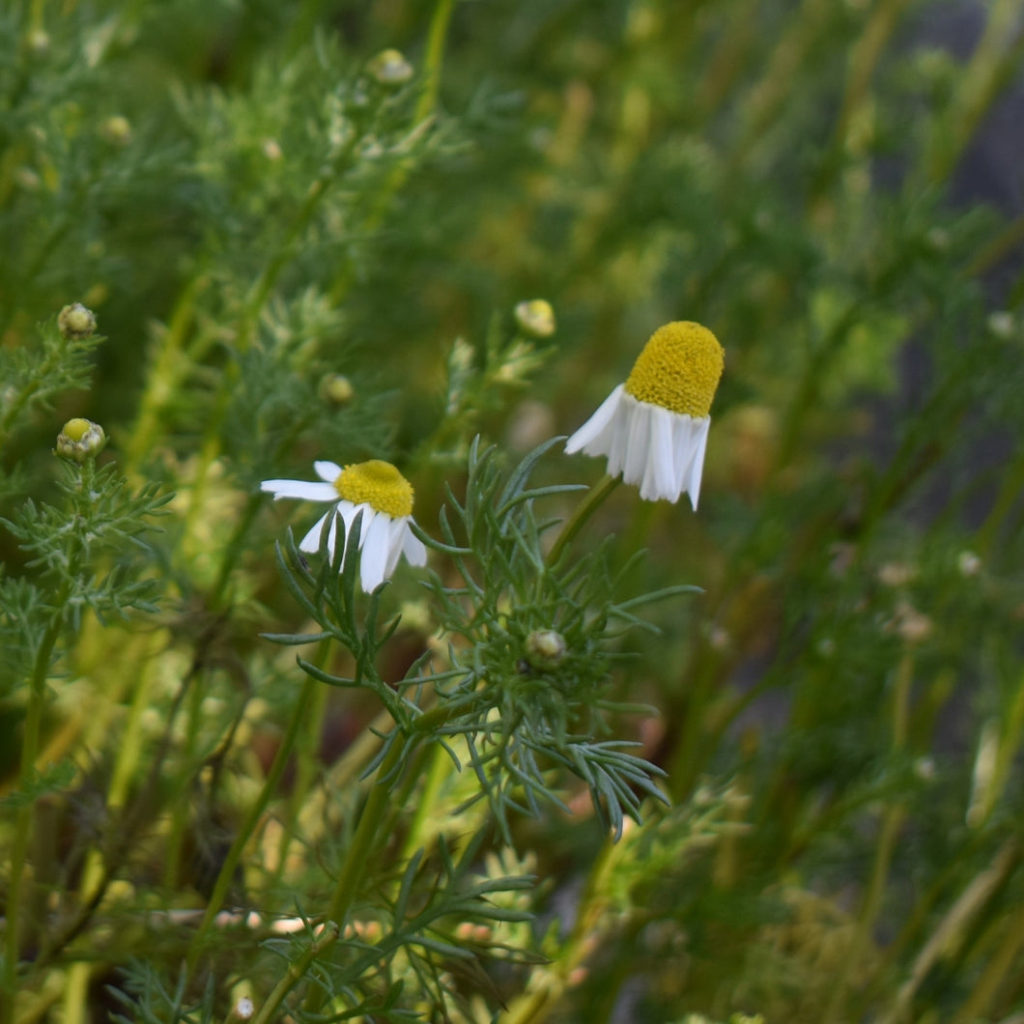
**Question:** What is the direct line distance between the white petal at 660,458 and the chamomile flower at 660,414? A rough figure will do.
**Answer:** 4 mm

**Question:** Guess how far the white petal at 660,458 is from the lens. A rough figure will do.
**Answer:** 153 mm

